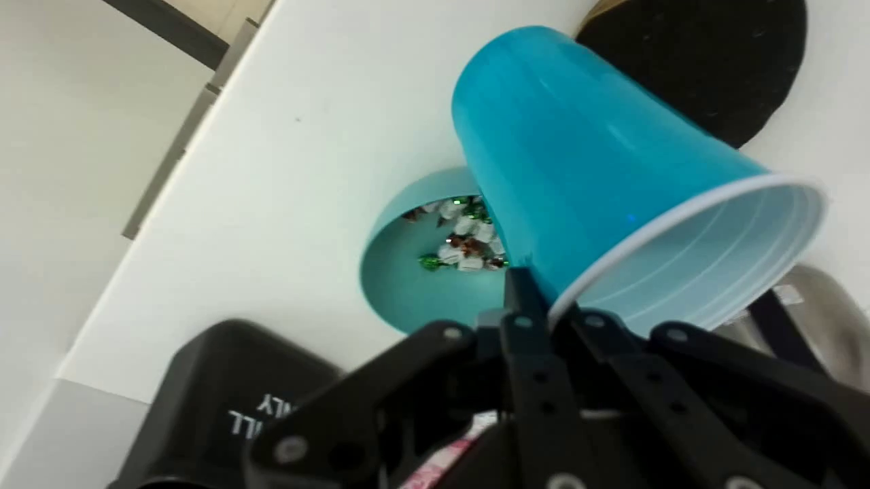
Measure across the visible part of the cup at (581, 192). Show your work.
Actual size ≈ 13.7 cm
Edges: (452, 114), (757, 298)
Apparent size = √((757 − 452)² + (298 − 114)²) = 356 px
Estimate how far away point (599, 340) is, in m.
0.119
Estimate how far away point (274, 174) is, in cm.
37.8
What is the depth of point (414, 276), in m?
0.443
